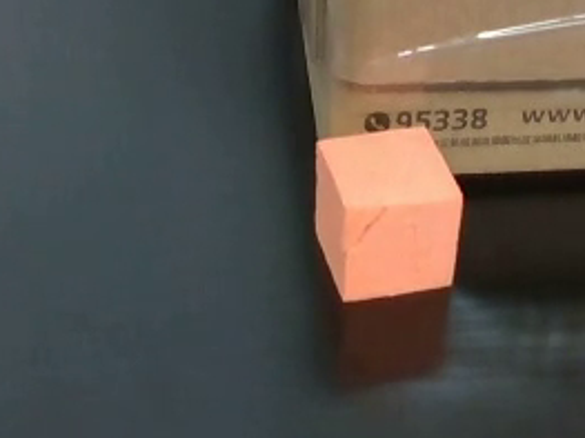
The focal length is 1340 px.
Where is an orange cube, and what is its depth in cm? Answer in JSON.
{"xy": [390, 216], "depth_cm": 39.4}
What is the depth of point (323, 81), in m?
0.435
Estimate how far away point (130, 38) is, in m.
0.531
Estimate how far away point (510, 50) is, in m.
0.414
